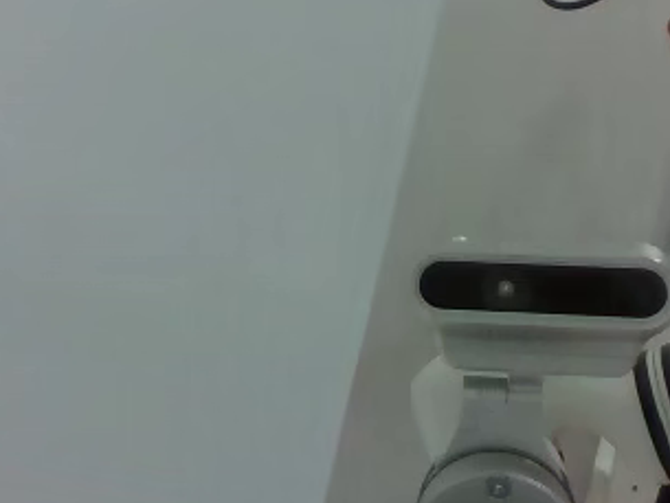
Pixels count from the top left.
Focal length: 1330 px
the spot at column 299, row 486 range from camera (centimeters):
90.5
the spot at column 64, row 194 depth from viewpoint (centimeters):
88.3
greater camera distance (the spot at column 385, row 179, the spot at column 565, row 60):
spot at column 565, row 60
